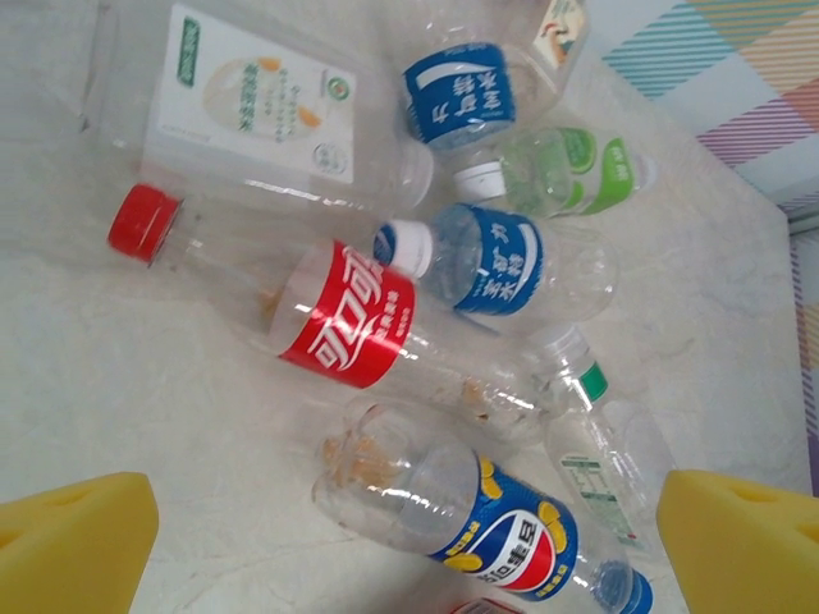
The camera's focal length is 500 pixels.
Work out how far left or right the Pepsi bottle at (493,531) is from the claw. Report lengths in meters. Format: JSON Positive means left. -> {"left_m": -0.042}
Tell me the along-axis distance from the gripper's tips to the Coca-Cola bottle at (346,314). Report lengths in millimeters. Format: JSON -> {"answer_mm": 123}
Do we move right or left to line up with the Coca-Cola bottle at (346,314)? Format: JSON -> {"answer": "left"}
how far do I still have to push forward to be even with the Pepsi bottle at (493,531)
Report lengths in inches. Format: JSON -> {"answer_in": 3.9}
